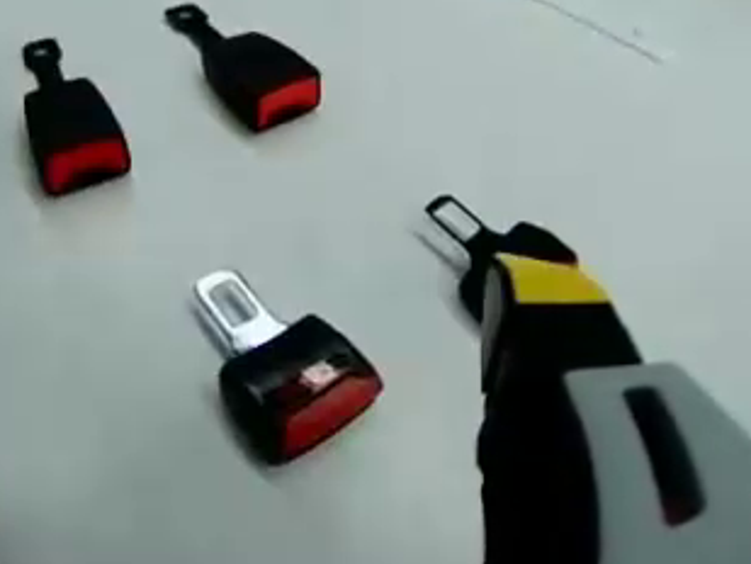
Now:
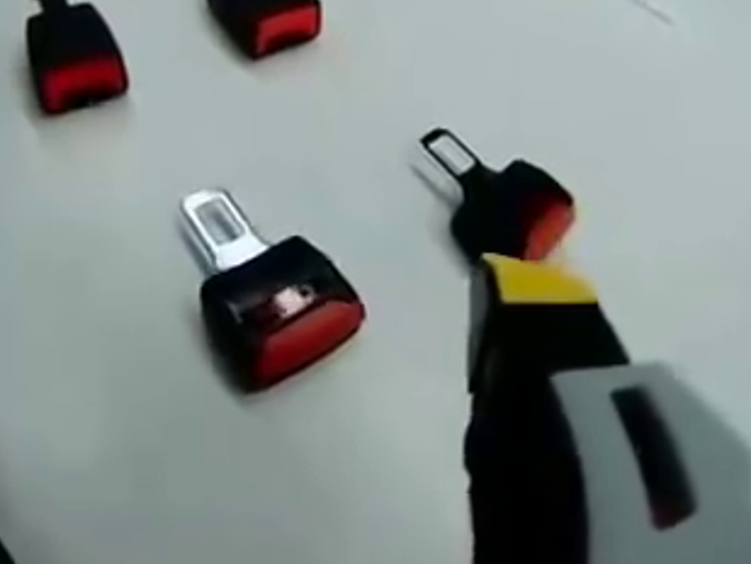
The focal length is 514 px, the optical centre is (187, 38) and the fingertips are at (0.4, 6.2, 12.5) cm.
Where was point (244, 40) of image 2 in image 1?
[244, 113]
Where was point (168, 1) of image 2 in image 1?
[165, 73]
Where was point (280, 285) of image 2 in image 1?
[300, 365]
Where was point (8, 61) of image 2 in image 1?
[8, 139]
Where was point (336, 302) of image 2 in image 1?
[354, 378]
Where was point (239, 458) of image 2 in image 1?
[263, 527]
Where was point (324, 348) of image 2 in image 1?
[343, 421]
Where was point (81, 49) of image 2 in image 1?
[81, 127]
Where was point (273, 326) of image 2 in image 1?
[296, 406]
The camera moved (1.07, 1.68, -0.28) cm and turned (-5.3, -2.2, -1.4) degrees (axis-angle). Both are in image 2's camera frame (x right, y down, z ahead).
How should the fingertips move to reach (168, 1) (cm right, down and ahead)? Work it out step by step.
Same point in image 1: (165, 73)
Lens distortion: small
Corrected for the turn = (165, 73) rotated by (5.3, 2.2, 1.4) degrees = (185, 25)
Parallax in y = 25 − 1 = 24 px
Pixels from centre = 25 − 38 = -13 px
Depth = (focal length × move down − pixels from centre × move ahead) ÷ parallax = (514 × 1.68 − (-13) × (-0.28)) ÷ 24 = (863.52 − 3.64) ÷ 24 = 859.88 ÷ 24 = 35.8 cm
Right of the camera = (x − centre x) × depth ÷ focal length = (168 − 187) × 35.8 ÷ 514 = -1.3 cm
Down from the camera = (y − centre y) × depth ÷ focal length = (1 − 38) × 35.8 ÷ 514 = -2.6 cm
From the fingertips = (right, down, depth) − fingertips = (-1.3, -2.6, 35.8) − (0.4, 6.2, 12.5) = (-1.7, -8.8, 23.3) cm
Between the fingers? no
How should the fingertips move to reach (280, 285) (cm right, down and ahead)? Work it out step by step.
Same point in image 1: (300, 365)
Lens distortion: too large to triangulate
Depth ≈ 16.6 cm
Right of the camera ≈ 3.3 cm
Down from the camera ≈ 8.8 cm
From the fingertips = (right, down, depth) − fingertips = (3.3, 8.8, 16.6) − (0.4, 6.2, 12.5) = (2.9, 2.6, 4.1) cm
Between the fingers? no
